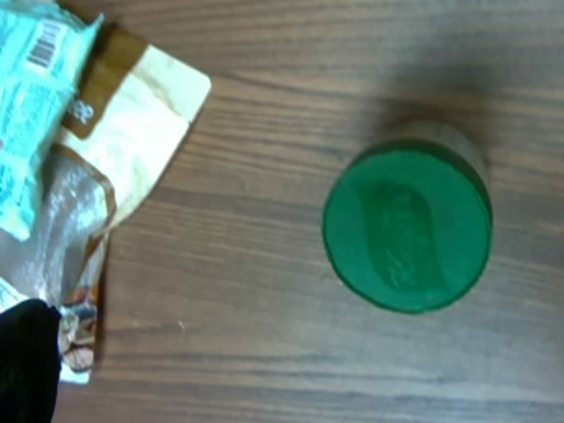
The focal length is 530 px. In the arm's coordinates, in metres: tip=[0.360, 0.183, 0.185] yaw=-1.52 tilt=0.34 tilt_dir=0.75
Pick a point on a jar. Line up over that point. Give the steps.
Jar: at (405, 228)
Going straight down, the gripper lands at: (404, 182)
Gap right in the picture ~ 0.001 m
Gap up in the picture ~ -0.018 m
Picture right, in the arm's axes = (cos(yaw), sin(yaw)) = (cos(-1.52), sin(-1.52)) = (0.051, -0.999)
Picture up, in the arm's axes = (-sin(yaw), cos(yaw)) = (0.999, 0.051)
Move = gap right * picture right + gap up * picture up = 0.001 * (0.051, -0.999) + (-0.018) * (0.999, 0.051) = (-0.018, -0.002) m
Target = tip + move = (0.360, 0.183) + (-0.018, -0.002) = (0.342, 0.181) m
Distance to move = sqrt((-0.018)**2 + (-0.002)**2) = 0.018 m
Lined up before the move (within 0.02 m)? 0.018 < 0.02, so yes
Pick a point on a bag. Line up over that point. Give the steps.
Bag: at (27, 186)
Going straight down, the gripper lands at: (404, 182)
Gap right in the picture ~ -0.205 m
Gap up in the picture ~ -0.026 m
Picture right, in the arm's axes = (cos(yaw), sin(yaw)) = (cos(-1.52), sin(-1.52)) = (0.051, -0.999)
Picture up, in the arm's axes = (-sin(yaw), cos(yaw)) = (0.999, 0.051)
Move = gap right * picture right + gap up * picture up = -0.205 * (0.051, -0.999) + (-0.026) * (0.999, 0.051) = (-0.036, 0.203) m
Target = tip + move = (0.360, 0.183) + (-0.036, 0.203) = (0.324, 0.386) m
Distance to move = sqrt((-0.036)**2 + 0.203**2) = 0.206 m
Lined up before the move (within 0.02 m)? 0.206 >= 0.02, so no
